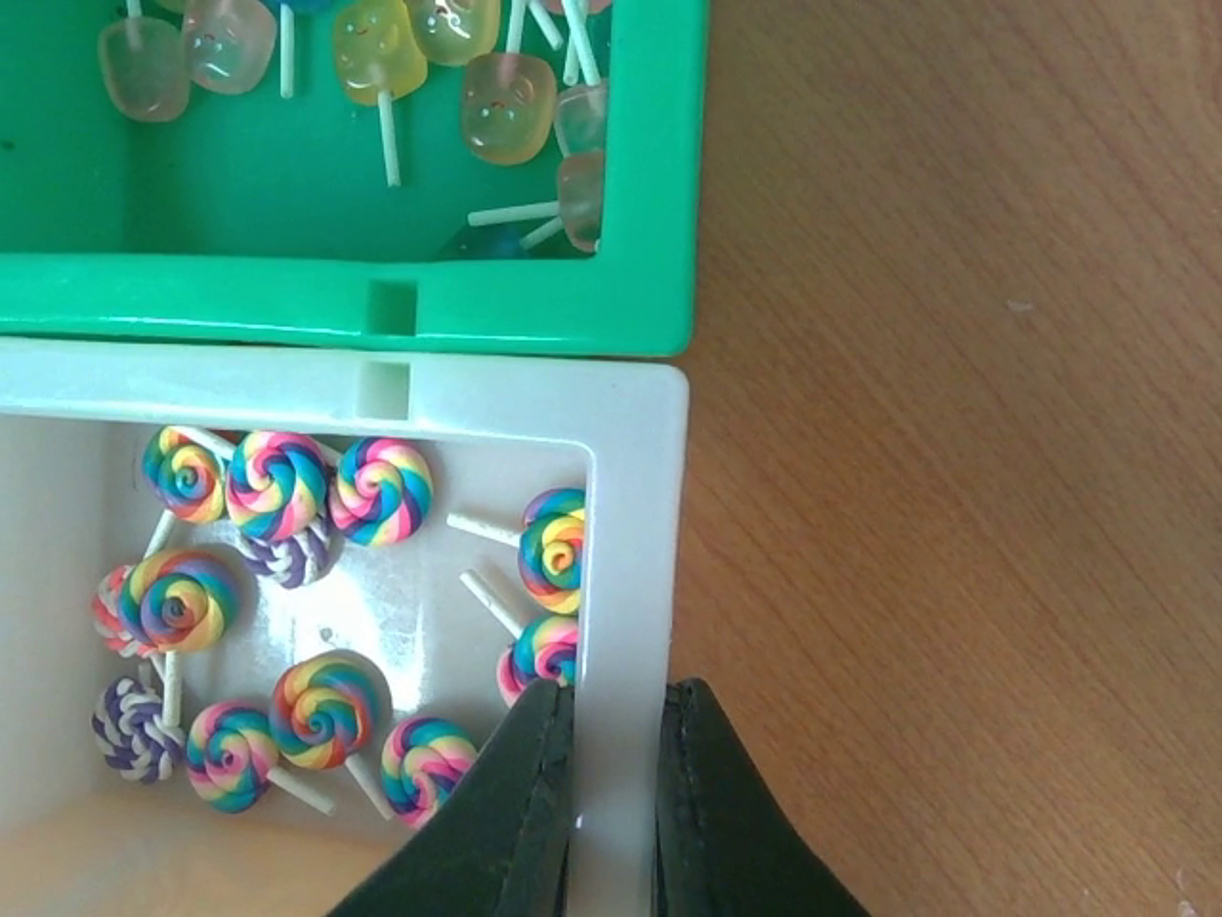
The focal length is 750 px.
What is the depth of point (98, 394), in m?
0.096
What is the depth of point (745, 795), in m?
0.065
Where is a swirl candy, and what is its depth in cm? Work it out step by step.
Location: (384, 482)
Edge pixels: (331, 491), (432, 491)
Span in the image = 432 - 331 = 101 px
True span: about 2.3 cm
Depth = focal length * true span / span in the image = 750 * 2.3 / 101 = 17.1 cm
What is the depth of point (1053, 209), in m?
0.143
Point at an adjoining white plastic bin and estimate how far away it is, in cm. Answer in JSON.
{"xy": [90, 845], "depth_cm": 16.6}
